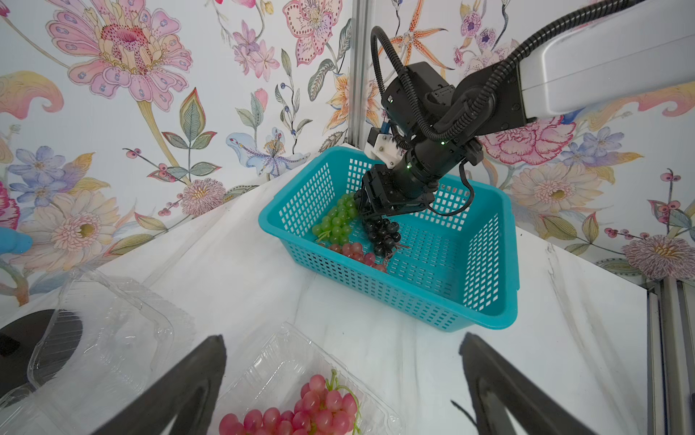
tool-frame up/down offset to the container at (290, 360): down 22.0 centimeters
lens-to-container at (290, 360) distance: 32.2 centimeters
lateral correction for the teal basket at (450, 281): right
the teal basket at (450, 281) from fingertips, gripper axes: right 17.8 centimeters / down 19.5 centimeters / forward 25.4 centimeters
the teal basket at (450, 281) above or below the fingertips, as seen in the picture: above
